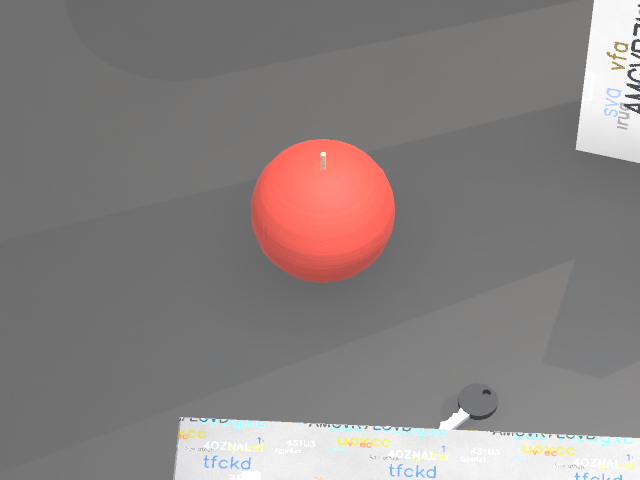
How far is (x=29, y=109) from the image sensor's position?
1340 mm

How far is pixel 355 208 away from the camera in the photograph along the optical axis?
122.9 cm

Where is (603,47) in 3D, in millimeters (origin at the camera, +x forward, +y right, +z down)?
(1262, 135, -92)

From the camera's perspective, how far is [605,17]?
4.089ft

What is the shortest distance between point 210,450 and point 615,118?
296 mm

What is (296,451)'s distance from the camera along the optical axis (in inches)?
44.48

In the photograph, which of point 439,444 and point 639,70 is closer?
point 439,444

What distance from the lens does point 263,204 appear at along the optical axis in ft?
4.068

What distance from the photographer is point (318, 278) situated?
1.247 meters

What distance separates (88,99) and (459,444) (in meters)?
0.319

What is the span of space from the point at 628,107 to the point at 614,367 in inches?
5.28

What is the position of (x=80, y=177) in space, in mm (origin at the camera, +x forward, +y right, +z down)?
(1313, -119, -31)

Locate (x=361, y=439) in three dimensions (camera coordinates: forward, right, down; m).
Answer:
(1.134, 0.018, 0.086)

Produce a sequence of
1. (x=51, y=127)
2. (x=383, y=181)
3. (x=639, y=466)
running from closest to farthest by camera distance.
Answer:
(x=639, y=466)
(x=383, y=181)
(x=51, y=127)

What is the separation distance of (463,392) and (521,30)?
236 millimetres

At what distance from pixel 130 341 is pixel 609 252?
0.776 feet

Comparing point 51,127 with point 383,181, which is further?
point 51,127

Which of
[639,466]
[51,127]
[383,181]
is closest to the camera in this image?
[639,466]

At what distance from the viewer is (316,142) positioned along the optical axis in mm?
1251

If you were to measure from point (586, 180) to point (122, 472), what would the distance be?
0.282 metres

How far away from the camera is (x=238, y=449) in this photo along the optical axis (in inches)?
44.50

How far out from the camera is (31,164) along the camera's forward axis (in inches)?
51.88
